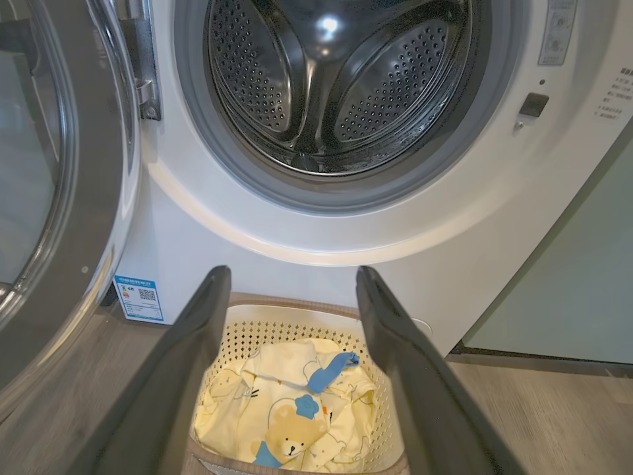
> Check whether the distance from the camera to the spot at pixel (579, 221) is below 80 centimetres. Write 1 for yes and 0 for no.
1
> Please tell me the depth of the spot at pixel (56, 192) as seen from the camera. Round it. Write numbers in words.
twenty-five centimetres
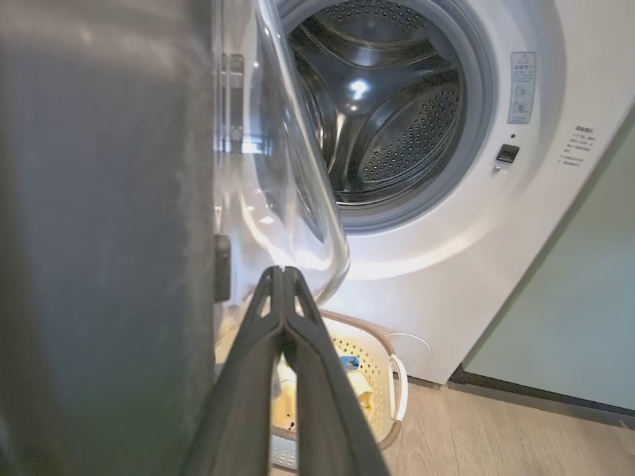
> Check whether the distance from the camera to the spot at pixel (555, 435) is below 100 centimetres. Write 1 for yes and 0 for no.
1
> Please tell me the depth of the spot at pixel (485, 186) as seen from the camera. Round it. Write numbers in words.
forty-six centimetres
